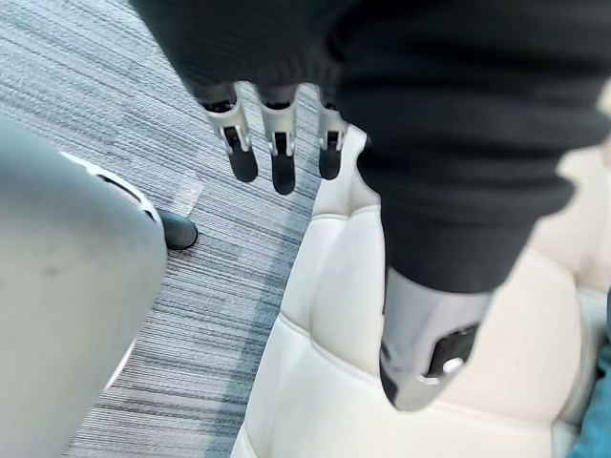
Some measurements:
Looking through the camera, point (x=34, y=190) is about 0.131 m away.
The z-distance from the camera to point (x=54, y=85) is 0.460 m.
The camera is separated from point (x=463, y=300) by 0.064 m.
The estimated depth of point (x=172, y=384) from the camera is 0.512 m.
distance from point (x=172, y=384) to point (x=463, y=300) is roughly 0.584 m
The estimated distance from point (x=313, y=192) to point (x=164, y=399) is 0.477 m.
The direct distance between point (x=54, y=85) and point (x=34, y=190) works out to 0.491 m.
